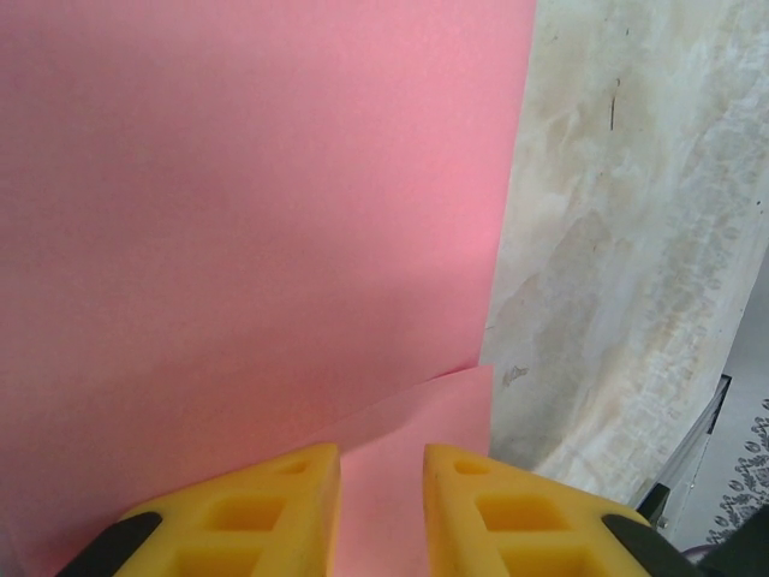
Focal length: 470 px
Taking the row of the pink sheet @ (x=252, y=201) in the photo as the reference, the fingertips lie below it.
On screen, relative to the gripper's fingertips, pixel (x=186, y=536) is lower.
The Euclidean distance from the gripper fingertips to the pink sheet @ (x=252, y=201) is 6 cm.
